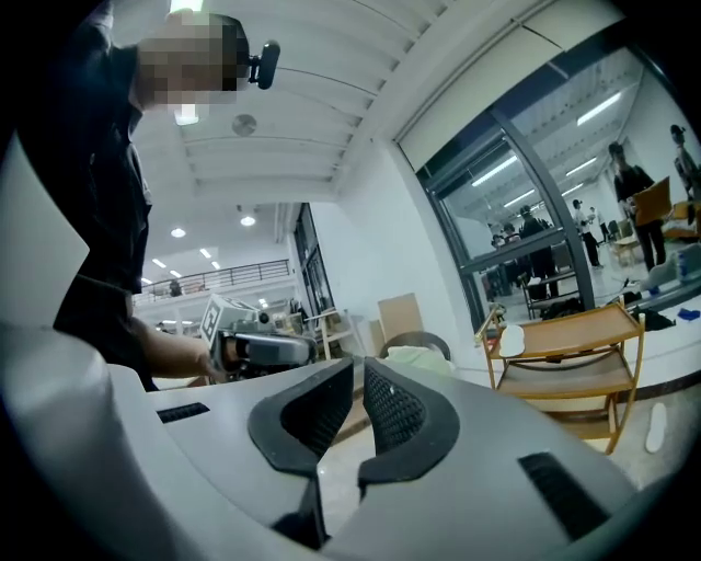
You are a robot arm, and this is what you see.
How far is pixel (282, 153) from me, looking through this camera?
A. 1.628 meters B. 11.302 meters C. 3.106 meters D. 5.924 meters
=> A
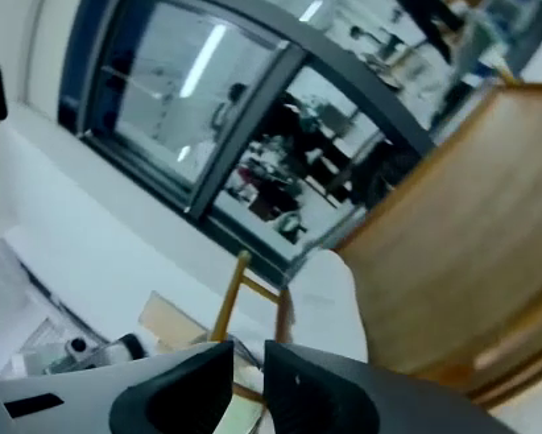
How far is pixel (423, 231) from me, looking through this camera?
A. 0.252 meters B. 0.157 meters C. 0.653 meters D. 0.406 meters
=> A
